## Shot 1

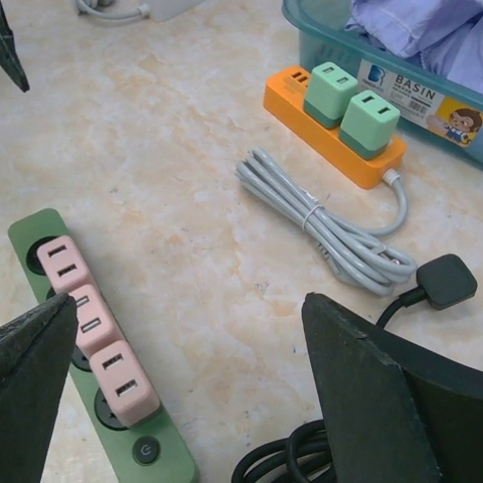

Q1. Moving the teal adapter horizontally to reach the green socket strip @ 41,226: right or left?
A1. left

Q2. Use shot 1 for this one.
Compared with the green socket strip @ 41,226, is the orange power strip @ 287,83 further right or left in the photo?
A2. right

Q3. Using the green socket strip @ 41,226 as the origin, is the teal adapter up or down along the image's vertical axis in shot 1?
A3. up

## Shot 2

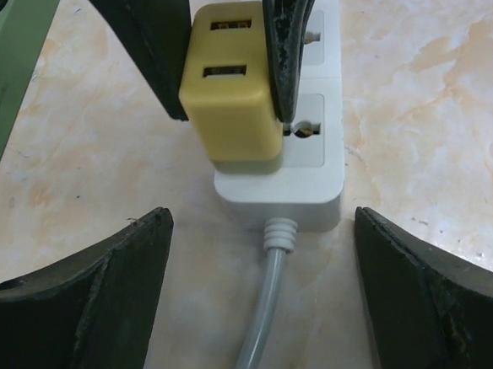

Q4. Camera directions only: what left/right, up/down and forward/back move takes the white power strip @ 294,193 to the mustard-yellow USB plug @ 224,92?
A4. 2.1 centimetres left; 2.9 centimetres up; 3.2 centimetres back

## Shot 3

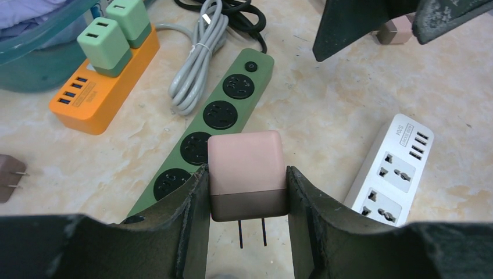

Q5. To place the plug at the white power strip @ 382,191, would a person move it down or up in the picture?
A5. down

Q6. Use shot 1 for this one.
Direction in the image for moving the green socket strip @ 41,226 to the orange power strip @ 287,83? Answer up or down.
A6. up

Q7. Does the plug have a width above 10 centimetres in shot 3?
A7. no

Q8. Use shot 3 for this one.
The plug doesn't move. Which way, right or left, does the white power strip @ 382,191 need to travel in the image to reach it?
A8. left

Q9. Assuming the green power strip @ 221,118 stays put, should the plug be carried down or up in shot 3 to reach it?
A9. down

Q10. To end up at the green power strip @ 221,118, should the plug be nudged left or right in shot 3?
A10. right

